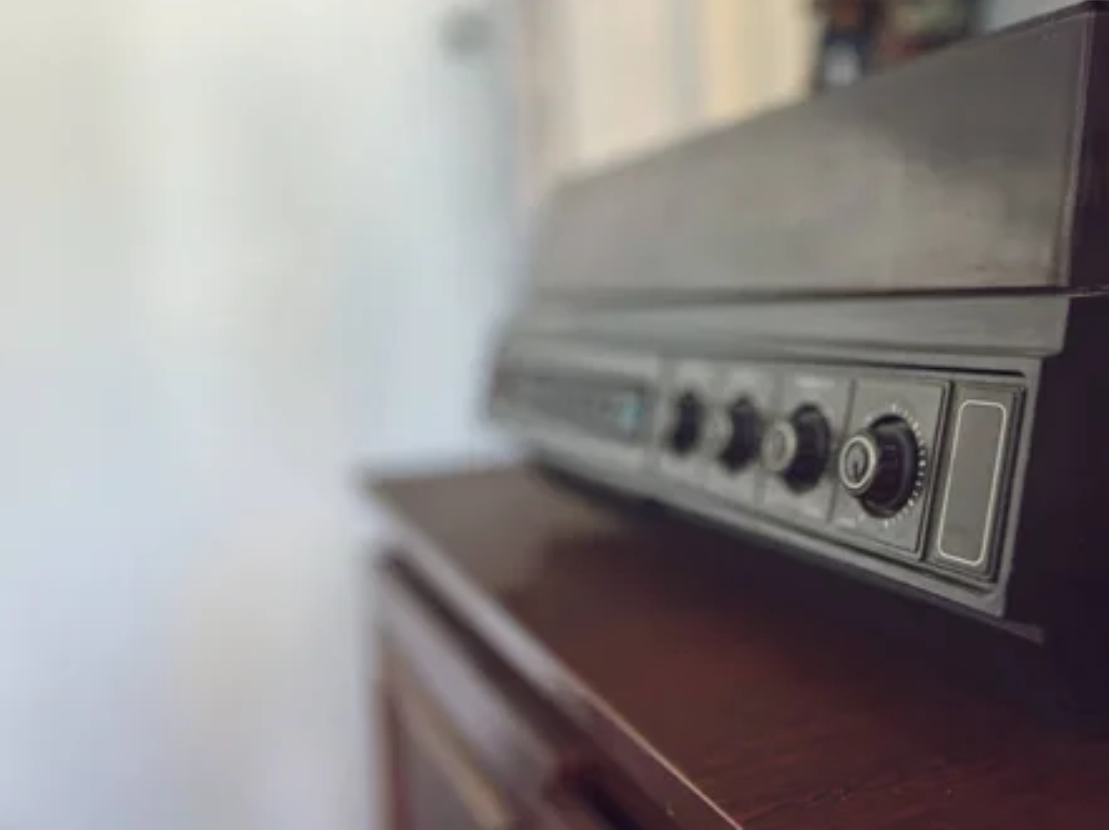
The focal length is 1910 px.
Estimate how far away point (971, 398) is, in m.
0.75
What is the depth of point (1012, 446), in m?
0.73
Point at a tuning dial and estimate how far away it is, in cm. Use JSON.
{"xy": [881, 466], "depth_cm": 77.8}
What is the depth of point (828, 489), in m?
0.81
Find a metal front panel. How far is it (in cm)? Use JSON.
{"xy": [846, 413], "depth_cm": 81.2}
